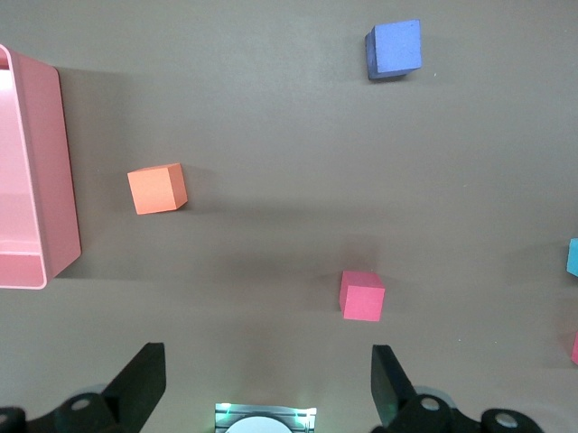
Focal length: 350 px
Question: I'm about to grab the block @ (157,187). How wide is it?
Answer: 7.4 cm.

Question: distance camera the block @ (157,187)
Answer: 49.6 cm.

